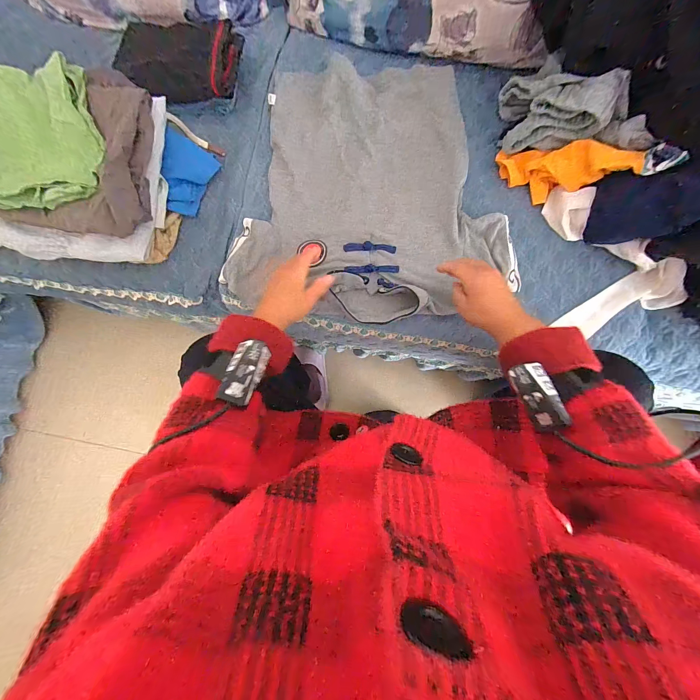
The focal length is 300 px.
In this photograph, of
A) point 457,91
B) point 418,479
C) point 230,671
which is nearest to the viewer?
point 230,671

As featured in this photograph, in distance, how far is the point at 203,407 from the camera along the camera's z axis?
0.311 m

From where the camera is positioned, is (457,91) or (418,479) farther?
(457,91)

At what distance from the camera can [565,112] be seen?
45.2 cm

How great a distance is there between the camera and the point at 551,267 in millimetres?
501

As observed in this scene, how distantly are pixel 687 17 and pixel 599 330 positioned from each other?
39.7cm

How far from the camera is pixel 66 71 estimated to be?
0.458m

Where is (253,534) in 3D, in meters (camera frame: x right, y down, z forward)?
(-0.065, 0.125, 0.206)

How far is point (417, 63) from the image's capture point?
1.964 ft

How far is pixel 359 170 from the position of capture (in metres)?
0.538

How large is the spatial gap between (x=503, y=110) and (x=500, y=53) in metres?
0.102

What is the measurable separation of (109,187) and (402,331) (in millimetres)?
482

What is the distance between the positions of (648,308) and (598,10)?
0.445 meters

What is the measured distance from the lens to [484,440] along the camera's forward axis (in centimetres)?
45.7

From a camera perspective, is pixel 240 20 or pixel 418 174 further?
pixel 240 20

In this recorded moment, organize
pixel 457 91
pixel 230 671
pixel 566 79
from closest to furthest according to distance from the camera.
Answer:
pixel 230 671 < pixel 566 79 < pixel 457 91

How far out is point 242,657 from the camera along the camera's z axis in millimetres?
142

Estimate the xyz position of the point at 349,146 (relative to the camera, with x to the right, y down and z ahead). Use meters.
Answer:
(-0.001, -0.364, 0.545)

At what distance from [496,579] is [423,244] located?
46.2 cm

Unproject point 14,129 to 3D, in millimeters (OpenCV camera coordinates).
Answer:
(-515, -338, 466)

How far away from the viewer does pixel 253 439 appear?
12.64 inches

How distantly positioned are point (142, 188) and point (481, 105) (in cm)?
61.5

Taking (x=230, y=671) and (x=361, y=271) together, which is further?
(x=361, y=271)
